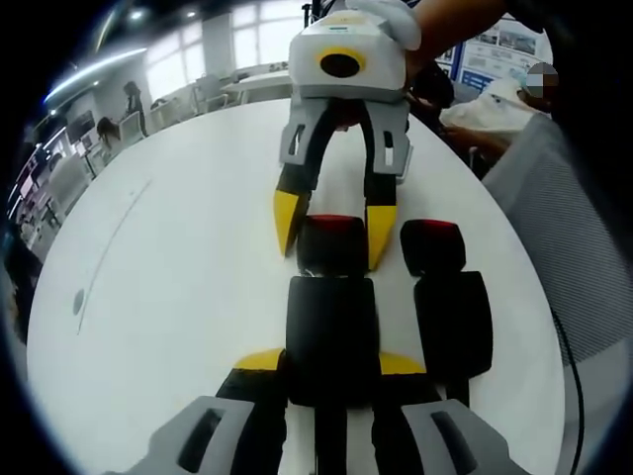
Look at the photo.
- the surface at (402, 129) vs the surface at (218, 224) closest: surface at (402, 129)
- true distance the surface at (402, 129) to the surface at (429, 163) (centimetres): 18.2
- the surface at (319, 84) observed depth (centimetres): 11.6
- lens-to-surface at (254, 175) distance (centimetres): 24.3
